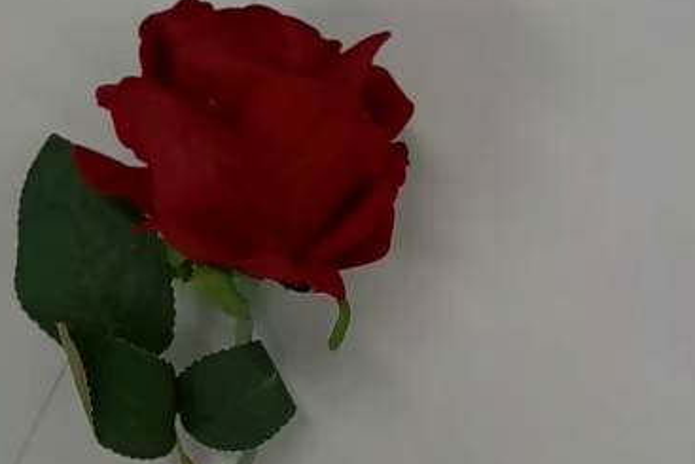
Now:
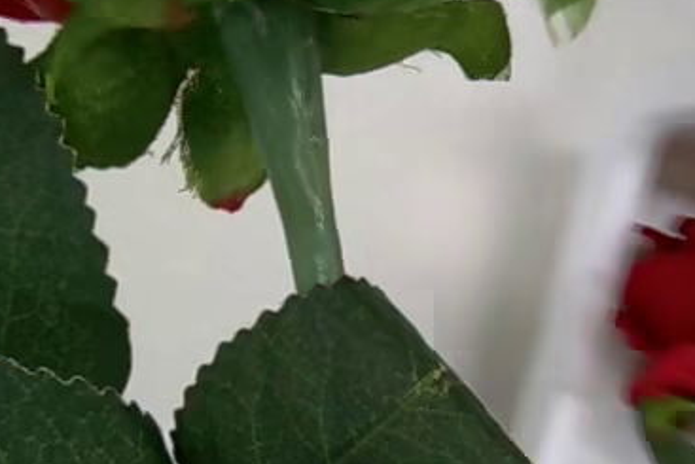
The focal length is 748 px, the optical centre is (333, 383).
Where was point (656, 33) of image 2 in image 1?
out of view
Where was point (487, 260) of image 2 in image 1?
out of view
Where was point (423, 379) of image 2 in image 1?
moved
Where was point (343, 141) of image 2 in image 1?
out of view
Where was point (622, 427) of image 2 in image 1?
out of view
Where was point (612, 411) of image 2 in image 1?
out of view
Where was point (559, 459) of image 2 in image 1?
out of view
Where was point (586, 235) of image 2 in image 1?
out of view
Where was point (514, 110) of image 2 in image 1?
out of view
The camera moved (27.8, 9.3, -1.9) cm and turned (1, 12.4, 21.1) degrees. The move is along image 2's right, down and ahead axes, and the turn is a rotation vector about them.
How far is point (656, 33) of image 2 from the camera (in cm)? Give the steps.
Same point in image 1: out of view, so can't triangulate
Depth by eye ≈ 28.3 cm
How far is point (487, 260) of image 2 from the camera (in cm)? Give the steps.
Same point in image 1: out of view, so can't triangulate
Depth by eye ≈ 29.7 cm
